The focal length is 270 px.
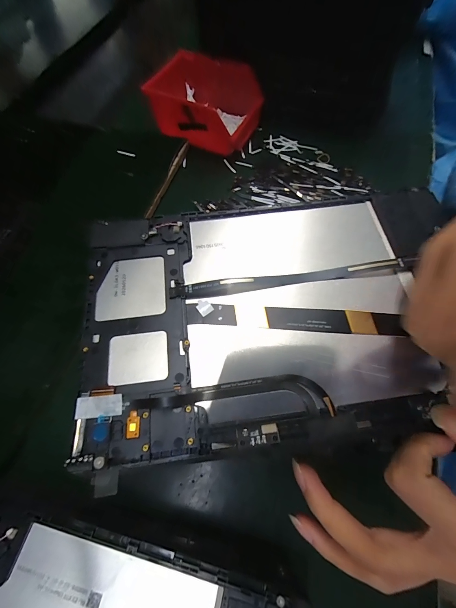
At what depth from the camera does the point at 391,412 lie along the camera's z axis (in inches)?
5.25

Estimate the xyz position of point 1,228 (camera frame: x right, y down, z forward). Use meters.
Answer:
(-0.263, -0.088, 0.309)

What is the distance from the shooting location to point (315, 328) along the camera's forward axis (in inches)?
6.00

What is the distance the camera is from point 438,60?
532 mm

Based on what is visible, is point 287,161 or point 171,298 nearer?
point 171,298

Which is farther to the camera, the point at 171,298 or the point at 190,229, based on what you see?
the point at 190,229

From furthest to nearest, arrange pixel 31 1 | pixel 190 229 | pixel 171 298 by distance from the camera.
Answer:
1. pixel 31 1
2. pixel 190 229
3. pixel 171 298

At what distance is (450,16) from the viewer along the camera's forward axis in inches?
18.52

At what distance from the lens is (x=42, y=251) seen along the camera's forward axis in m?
0.321

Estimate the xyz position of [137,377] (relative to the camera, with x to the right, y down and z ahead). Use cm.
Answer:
(-4.8, 3.9, 14.2)

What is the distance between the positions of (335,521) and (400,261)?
14.6 cm

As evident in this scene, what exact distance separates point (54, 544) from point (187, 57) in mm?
574

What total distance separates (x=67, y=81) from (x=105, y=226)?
1.926 m

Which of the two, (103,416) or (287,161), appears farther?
(287,161)

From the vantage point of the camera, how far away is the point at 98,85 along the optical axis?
1.543 m

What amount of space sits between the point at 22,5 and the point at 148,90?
155.1cm

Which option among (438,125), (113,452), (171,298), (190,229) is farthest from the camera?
(438,125)

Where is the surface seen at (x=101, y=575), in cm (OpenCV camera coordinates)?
(-7.9, 16.9, 16.6)

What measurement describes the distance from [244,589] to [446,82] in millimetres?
877

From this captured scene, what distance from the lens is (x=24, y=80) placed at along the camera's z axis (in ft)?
4.358

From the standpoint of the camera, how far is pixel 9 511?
17.8 cm

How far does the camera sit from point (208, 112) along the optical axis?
0.348m

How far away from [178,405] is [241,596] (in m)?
0.129
